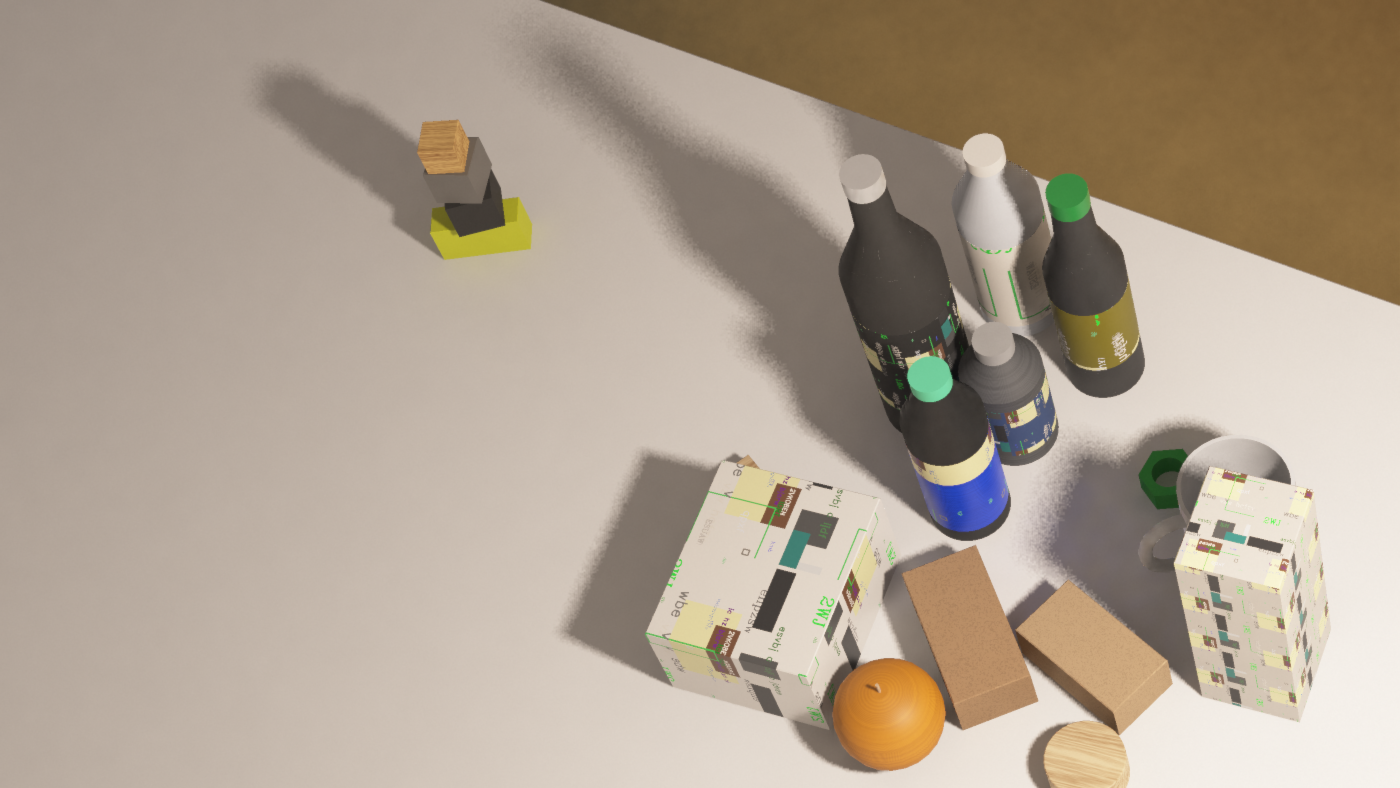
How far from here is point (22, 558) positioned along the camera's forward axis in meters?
2.445

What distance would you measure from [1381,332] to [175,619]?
0.961 m

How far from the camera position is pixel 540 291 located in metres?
2.465

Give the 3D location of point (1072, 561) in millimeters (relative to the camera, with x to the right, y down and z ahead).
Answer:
(275, 124, 2220)

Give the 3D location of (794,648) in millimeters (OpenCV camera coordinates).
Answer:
(67, 181, 2136)

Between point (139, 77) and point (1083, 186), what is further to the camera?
point (139, 77)

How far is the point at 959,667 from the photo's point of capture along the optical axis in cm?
214.7

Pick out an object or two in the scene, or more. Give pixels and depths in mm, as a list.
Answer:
- bottle (1090, 295): 2171 mm
- box (1254, 592): 1964 mm

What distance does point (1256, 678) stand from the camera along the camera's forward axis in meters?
2.077

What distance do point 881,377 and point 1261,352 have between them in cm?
29.1

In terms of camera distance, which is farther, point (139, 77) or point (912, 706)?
point (139, 77)

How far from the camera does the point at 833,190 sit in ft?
8.037

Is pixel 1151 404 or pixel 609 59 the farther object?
pixel 609 59

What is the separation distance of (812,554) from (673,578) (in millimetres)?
103

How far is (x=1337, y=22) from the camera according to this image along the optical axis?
11.316 ft

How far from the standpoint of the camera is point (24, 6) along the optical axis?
109.28 inches

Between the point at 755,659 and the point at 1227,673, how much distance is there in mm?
330

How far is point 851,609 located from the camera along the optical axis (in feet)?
7.148
